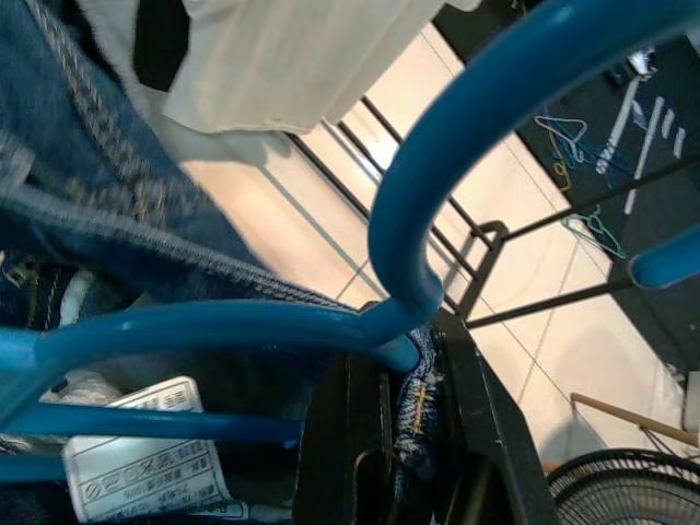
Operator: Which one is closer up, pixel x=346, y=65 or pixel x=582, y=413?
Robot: pixel x=346, y=65
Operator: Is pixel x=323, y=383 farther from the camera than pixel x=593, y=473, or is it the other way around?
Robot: pixel x=593, y=473
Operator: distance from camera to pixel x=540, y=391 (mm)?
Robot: about 1099mm
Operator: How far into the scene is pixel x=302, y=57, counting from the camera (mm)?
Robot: about 608mm
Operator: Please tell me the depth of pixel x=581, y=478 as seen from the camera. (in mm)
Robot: about 595mm
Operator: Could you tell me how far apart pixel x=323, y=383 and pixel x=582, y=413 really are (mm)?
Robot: about 1312mm
